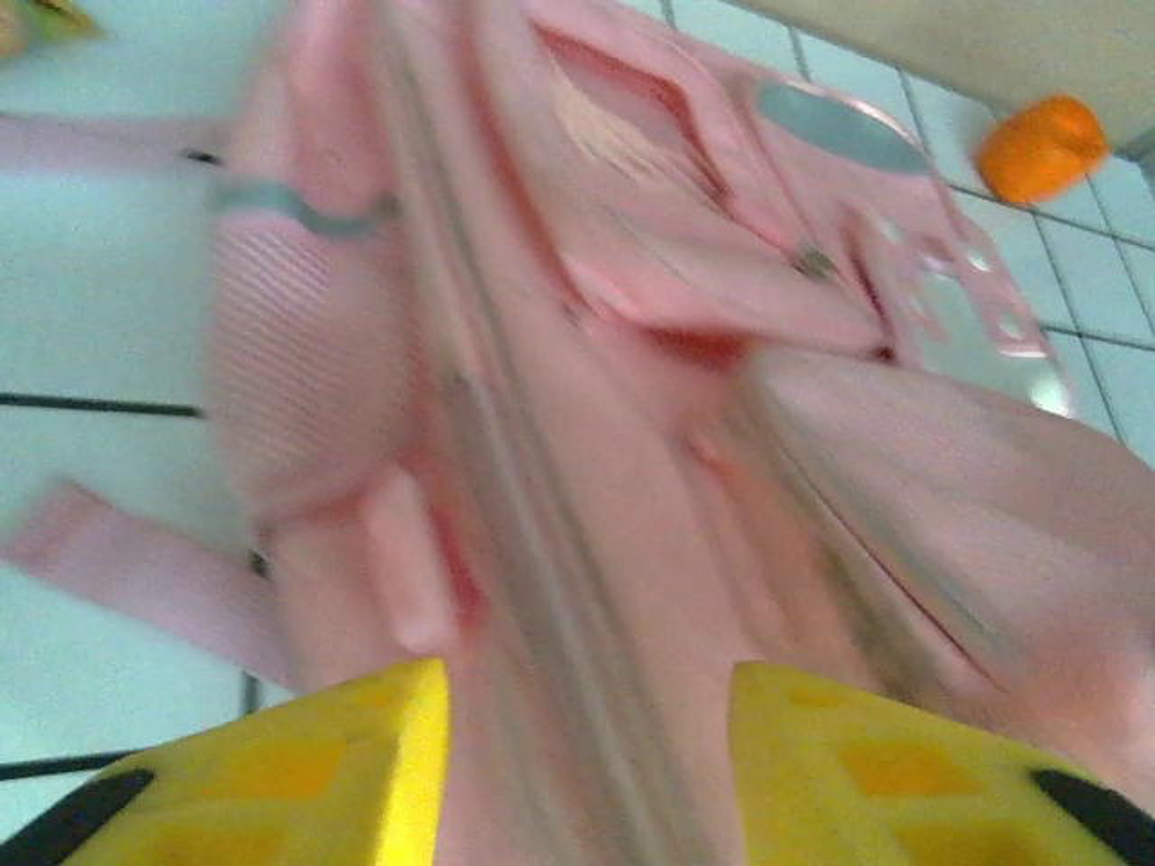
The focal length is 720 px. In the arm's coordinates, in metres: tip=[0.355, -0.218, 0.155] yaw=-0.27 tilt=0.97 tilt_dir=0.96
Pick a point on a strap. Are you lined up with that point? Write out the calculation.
Strap: pixel (127, 563)
Going straight down, the gripper lands at: (367, 734)
Offset right in the image ≈ -0.073 m
Offset up in the image ≈ 0.044 m
Image right, in the arm's axes = (cos(yaw), sin(yaw)) = (cos(-0.27), sin(-0.27)) = (0.964, -0.267)
Image up, in the arm's axes = (-sin(yaw), cos(yaw)) = (0.267, 0.964)
Move = offset right × image right + offset up × image up = -0.073 × (0.964, -0.267) + 0.044 × (0.267, 0.964) = (-0.059, 0.062) m
Target = tip + move = (0.355, -0.218) + (-0.059, 0.062) = (0.296, -0.156) m
Length of the move = √((-0.059)² + 0.062²) = 0.086 m
Lined up (within 0.02 m)? 0.086 ≥ 0.02, so no
